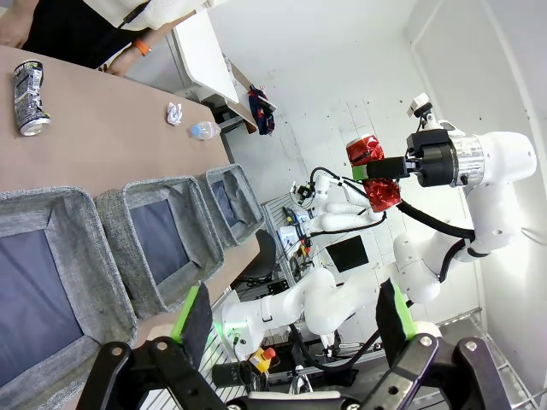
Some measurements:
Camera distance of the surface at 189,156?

0.87 metres

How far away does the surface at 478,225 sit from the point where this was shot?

0.48 metres

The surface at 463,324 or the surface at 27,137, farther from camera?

The surface at 463,324

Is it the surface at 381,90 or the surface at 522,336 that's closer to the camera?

The surface at 522,336

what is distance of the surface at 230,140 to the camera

3.72 metres

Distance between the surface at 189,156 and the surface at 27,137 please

0.54 metres

